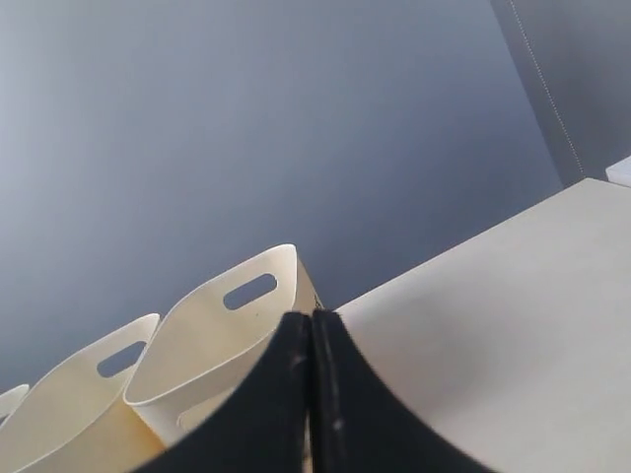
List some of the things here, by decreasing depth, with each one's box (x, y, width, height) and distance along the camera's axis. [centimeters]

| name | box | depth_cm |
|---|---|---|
| white box | [606, 157, 25, 30] | 61.4 |
| cream plastic bin | [0, 314, 164, 159] | 60.9 |
| cream plastic bin | [124, 244, 196, 201] | 59.2 |

